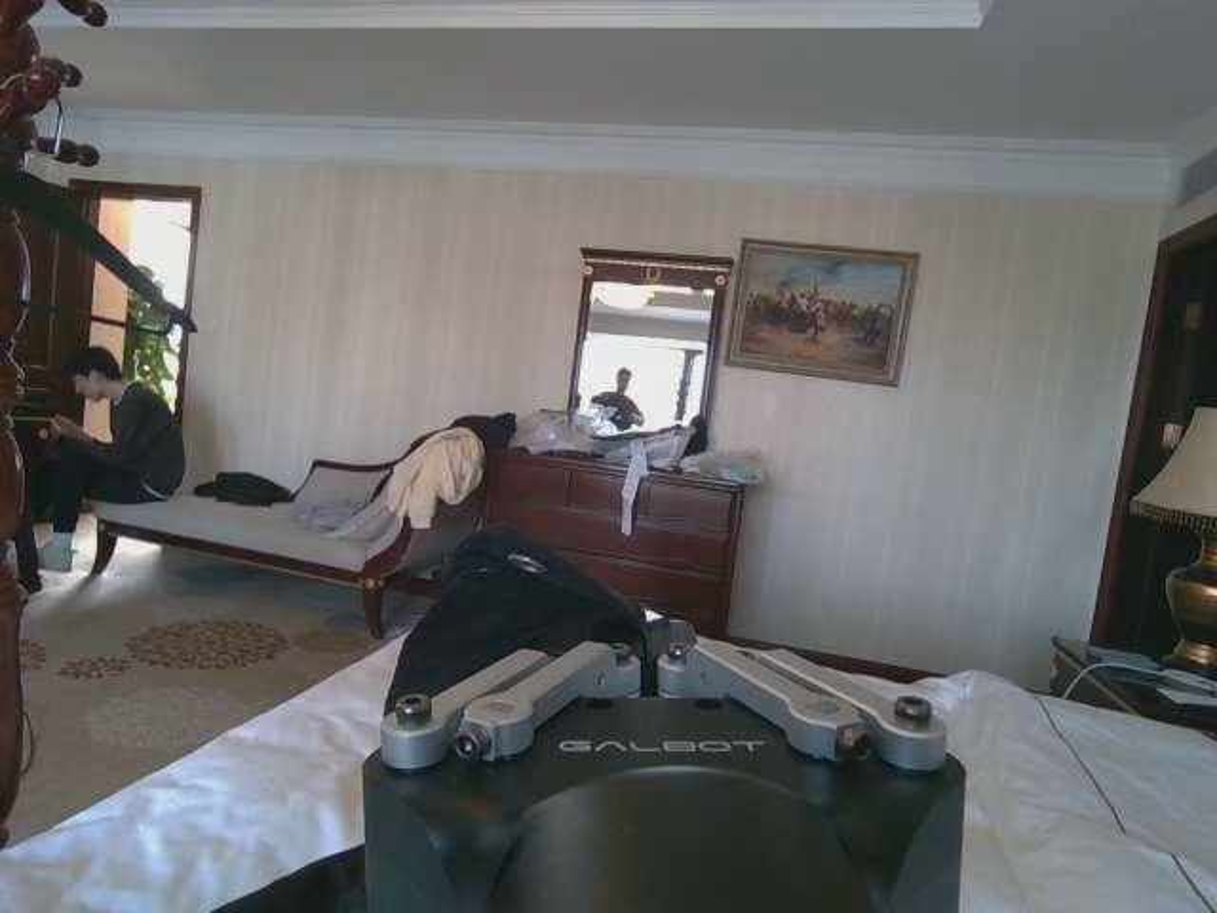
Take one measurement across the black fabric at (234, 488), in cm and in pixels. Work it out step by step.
Actual size ≈ 46.4 cm
Edges: (196, 488), (284, 488)
Size in pixels = 284 - 196 = 88 px
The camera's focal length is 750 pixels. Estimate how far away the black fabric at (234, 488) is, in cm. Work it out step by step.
Distance = focal length * actual size / size in pixels = 750 * 46.4 / 88 = 395.5 cm
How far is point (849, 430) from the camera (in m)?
3.543
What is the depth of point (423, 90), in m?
3.549
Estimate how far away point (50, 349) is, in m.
4.452
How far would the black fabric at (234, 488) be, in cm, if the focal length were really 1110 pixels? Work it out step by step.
Distance = focal length * actual size / size in pixels = 1110 * 46.4 / 88 = 585.3 cm
